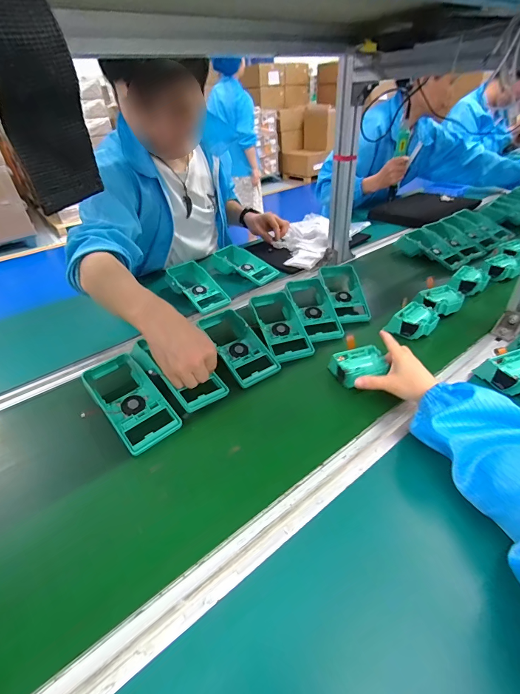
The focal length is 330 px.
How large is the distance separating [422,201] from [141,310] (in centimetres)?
130.3

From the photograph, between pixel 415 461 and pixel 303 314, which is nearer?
pixel 415 461

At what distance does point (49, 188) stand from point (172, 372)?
370 millimetres

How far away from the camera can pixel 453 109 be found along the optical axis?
6.158ft

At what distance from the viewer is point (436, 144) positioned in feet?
4.422

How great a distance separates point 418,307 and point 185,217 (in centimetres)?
59.9

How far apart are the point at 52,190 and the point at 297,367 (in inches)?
19.15

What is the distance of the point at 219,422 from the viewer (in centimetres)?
48.7

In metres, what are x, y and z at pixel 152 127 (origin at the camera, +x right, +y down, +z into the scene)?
(-0.206, -0.421, 0.643)

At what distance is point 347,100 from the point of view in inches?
27.89

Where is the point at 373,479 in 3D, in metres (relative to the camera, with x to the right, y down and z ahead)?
(0.152, 0.178, 0.449)

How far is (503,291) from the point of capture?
2.474 feet

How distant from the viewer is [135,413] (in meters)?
0.499

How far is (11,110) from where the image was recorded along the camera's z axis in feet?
0.345

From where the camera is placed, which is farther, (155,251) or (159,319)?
(155,251)

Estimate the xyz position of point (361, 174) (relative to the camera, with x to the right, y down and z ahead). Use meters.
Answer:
(0.376, -0.638, 1.235)

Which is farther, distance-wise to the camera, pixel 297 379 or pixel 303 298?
pixel 303 298

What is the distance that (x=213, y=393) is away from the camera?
0.526 metres

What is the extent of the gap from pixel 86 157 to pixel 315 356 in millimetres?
510

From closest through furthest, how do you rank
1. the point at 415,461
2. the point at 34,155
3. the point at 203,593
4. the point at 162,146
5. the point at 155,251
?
the point at 34,155 < the point at 203,593 < the point at 415,461 < the point at 162,146 < the point at 155,251

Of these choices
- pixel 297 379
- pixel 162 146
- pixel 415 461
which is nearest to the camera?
pixel 415 461

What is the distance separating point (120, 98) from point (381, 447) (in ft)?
2.415

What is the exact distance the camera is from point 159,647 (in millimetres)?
295
